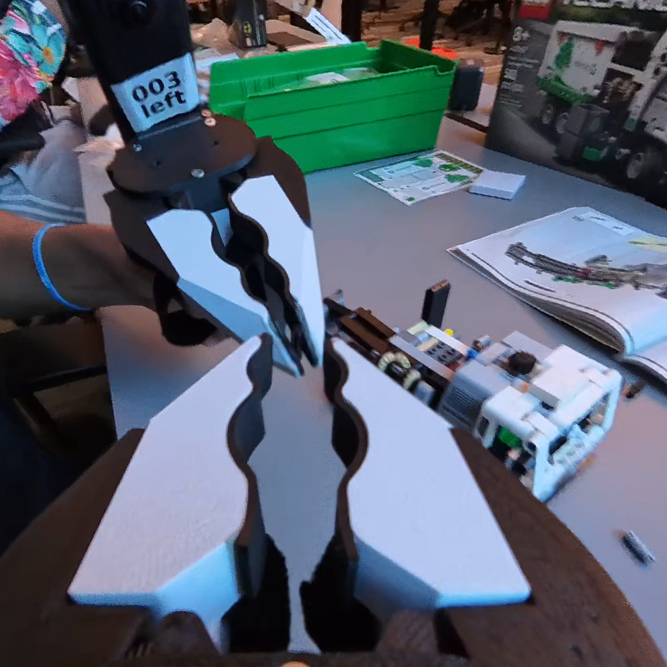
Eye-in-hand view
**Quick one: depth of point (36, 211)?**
About 94.8 cm from the camera.

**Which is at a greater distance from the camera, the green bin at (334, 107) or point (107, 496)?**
The green bin at (334, 107) is deeper.

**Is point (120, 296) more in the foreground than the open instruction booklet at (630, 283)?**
Yes

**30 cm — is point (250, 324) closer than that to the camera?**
Yes

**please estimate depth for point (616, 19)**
Its depth is about 50.9 cm.

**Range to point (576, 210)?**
Roughly 51.2 cm from the viewpoint.

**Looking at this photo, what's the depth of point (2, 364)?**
I'd say 39.4 cm.

